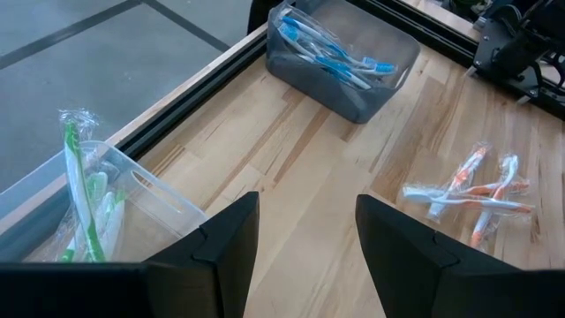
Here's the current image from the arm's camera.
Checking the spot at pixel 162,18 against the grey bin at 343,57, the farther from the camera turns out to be the spot at pixel 162,18.
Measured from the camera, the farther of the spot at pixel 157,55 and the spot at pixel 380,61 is the spot at pixel 157,55.
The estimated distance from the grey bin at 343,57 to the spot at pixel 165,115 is 26.1cm.
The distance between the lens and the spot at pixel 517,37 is 49.5cm.
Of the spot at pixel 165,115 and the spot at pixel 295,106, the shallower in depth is the spot at pixel 165,115.
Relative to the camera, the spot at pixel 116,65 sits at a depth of 146.8cm.
